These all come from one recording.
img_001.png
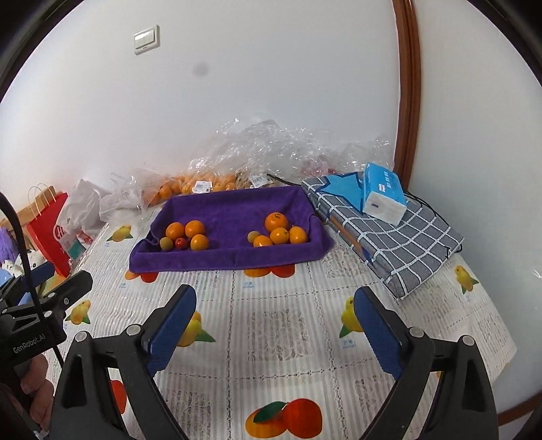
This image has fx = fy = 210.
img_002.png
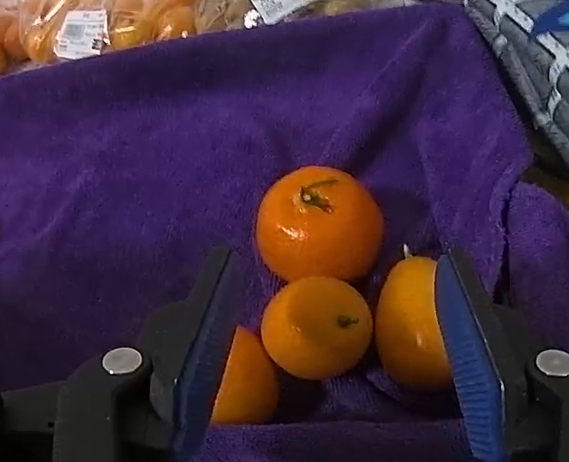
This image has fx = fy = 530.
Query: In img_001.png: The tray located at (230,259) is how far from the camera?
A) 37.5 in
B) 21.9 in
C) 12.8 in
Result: C
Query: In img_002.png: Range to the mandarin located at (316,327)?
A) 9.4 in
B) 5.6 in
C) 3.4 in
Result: B
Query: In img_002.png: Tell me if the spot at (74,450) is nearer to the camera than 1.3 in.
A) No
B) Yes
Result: A
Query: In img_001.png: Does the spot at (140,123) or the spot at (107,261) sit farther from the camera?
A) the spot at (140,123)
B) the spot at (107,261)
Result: A
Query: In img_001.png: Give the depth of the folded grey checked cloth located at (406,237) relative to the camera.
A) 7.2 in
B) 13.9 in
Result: B
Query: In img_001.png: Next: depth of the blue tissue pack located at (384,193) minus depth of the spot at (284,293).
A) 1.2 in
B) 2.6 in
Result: B
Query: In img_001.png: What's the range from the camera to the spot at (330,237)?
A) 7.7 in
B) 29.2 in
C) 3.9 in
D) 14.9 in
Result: D
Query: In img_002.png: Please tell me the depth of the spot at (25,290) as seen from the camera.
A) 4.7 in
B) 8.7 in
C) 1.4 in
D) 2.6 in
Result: B
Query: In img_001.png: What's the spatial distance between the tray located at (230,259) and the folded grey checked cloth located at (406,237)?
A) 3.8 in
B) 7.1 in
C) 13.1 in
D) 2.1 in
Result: C
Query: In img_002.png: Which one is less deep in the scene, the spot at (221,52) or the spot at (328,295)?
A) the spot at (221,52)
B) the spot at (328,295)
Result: B
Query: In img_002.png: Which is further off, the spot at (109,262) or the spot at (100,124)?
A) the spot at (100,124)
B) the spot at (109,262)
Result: A
